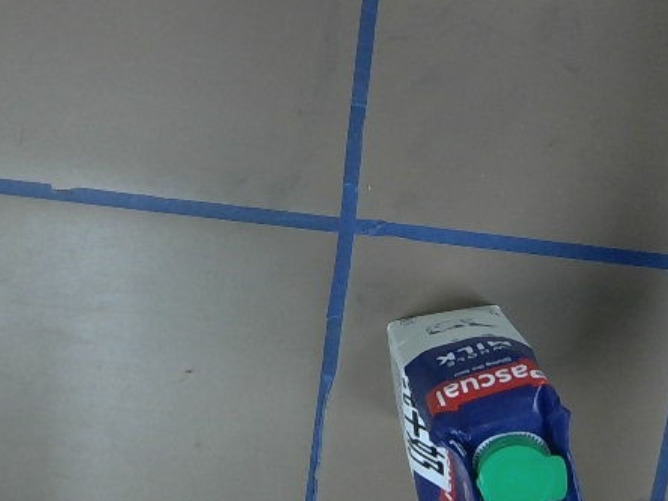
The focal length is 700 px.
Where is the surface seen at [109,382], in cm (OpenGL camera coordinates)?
(-15.1, -8.9, -47.4)

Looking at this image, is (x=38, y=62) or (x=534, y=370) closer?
(x=534, y=370)

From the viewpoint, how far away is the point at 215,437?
477 millimetres

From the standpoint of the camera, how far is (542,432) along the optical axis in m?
0.281

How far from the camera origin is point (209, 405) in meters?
0.474

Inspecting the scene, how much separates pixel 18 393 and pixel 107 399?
60 millimetres

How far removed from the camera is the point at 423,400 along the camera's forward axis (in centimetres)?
30.6

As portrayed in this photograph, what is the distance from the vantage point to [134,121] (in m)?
0.448

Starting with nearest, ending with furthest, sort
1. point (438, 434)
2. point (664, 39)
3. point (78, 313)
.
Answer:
point (438, 434), point (664, 39), point (78, 313)

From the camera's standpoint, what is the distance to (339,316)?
462 mm

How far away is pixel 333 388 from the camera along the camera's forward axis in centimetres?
46.9

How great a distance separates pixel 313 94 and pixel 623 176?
20.5 centimetres

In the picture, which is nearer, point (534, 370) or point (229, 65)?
point (534, 370)

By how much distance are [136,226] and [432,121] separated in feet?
0.664

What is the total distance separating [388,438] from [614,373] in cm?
15.9

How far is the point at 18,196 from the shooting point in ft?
1.501

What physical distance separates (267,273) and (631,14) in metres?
0.282

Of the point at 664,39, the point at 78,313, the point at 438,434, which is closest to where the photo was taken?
the point at 438,434

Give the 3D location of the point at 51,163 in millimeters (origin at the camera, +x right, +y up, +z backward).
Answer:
(-179, 55, -454)

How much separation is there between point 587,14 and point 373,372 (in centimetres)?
26.6

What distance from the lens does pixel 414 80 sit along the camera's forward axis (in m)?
0.437

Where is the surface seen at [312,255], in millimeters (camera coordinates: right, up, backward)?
(-14, -3, -456)

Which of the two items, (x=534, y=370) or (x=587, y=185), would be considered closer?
(x=534, y=370)
